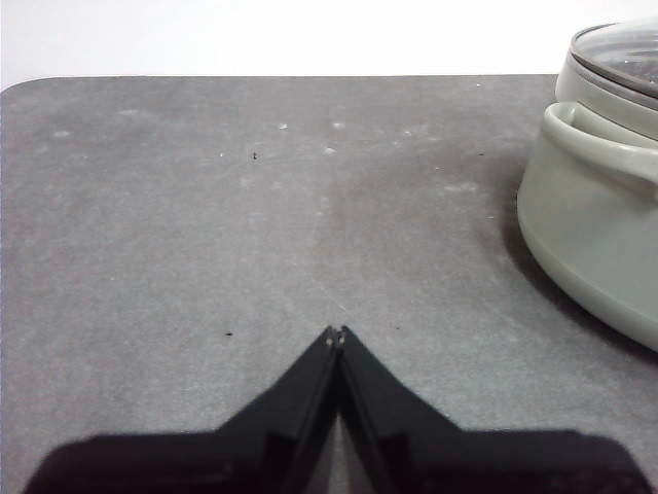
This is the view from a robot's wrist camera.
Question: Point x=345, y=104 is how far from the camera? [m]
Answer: 0.597 meters

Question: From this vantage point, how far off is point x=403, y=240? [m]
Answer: 0.353 meters

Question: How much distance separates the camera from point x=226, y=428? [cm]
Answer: 8.1 centimeters

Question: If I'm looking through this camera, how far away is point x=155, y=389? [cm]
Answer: 23.9 centimeters

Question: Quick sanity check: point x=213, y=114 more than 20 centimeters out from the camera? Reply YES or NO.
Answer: YES

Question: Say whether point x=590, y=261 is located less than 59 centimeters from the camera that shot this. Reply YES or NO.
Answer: YES

